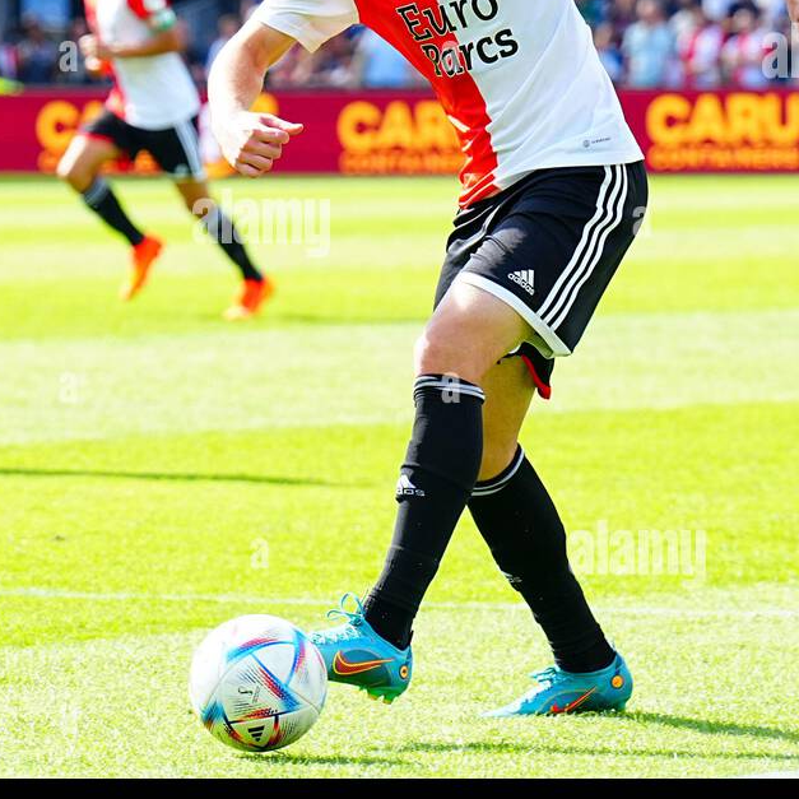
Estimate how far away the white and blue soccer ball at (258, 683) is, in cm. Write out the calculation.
Edges: (188, 683), (327, 683)
True size: about 29.3 cm
Apparent size = 327 - 188 = 139 px
Focal length: about 2460 px
Distance from the camera = focal length * true size / apparent size = 2460 * 29.3 / 139 = 518.5 cm
